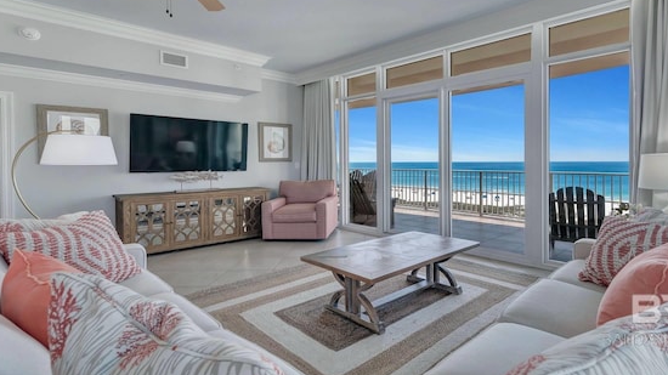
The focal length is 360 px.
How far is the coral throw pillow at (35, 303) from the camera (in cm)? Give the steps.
Edge pixels: (49, 256), (19, 327)
Actual size ≈ 24.5 cm
Size in pixels = √((49 - 19)² + (327 - 256)²) = 77 px
Depth = focal length × actual size / size in pixels = 360 × 24.5 / 77 = 114.5 cm
